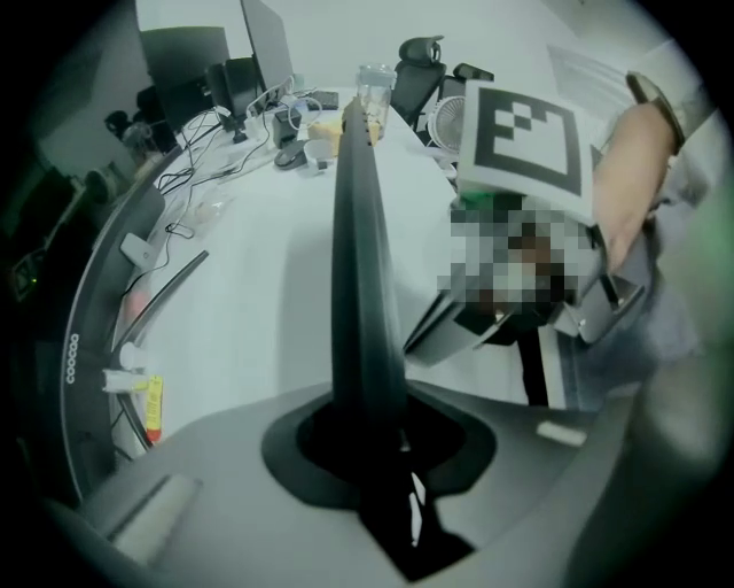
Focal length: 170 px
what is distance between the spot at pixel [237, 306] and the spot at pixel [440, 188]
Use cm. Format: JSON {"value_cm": 37.7}
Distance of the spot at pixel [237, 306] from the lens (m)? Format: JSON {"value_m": 0.164}
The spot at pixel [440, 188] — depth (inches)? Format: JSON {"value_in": 11.4}
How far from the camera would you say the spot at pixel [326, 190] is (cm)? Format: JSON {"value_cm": 24.9}
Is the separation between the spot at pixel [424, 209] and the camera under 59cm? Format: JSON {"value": true}
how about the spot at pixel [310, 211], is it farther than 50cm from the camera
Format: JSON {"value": false}
